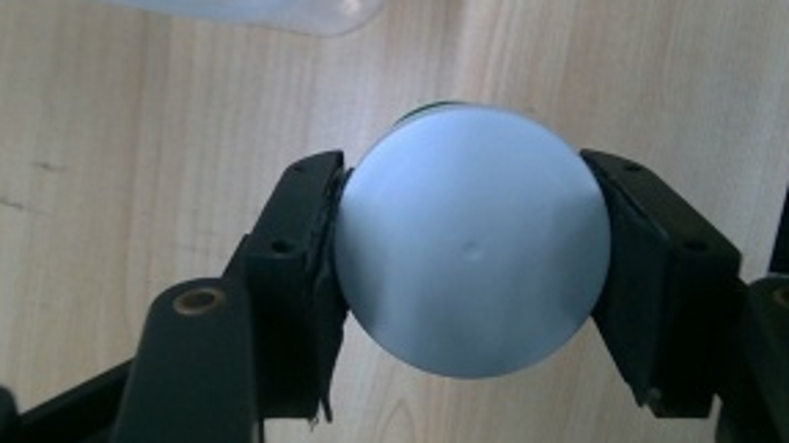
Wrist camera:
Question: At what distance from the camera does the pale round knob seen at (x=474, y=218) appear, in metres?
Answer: It's 0.085 metres away.

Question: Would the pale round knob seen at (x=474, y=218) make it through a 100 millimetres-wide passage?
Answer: yep

